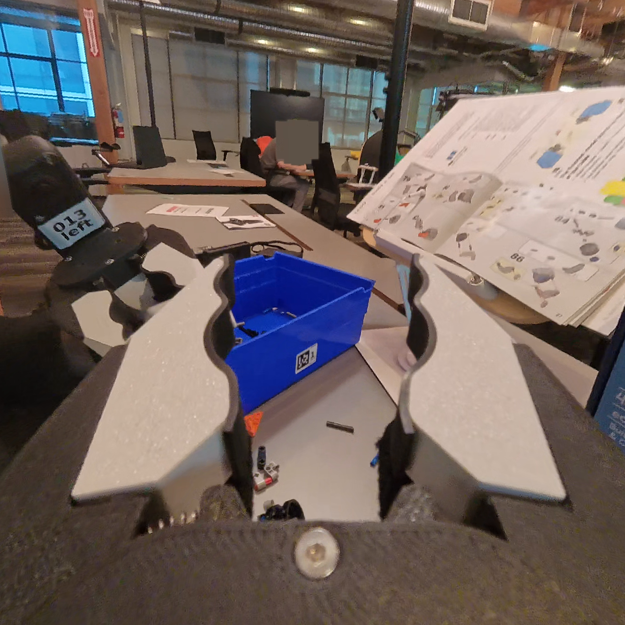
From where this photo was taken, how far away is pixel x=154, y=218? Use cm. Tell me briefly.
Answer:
Pixel x=154, y=218 has a depth from the camera of 135.8cm.
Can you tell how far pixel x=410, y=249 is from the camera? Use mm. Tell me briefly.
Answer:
In this image, the depth of pixel x=410, y=249 is roughly 455mm.
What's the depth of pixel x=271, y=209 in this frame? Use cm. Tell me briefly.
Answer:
From the lens, pixel x=271, y=209 is about 166.0cm away.
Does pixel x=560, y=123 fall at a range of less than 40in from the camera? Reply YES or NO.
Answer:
YES
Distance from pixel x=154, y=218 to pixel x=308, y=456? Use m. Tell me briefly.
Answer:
Pixel x=308, y=456 and pixel x=154, y=218 sit about 1.219m from each other.
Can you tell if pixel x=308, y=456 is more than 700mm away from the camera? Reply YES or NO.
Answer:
NO
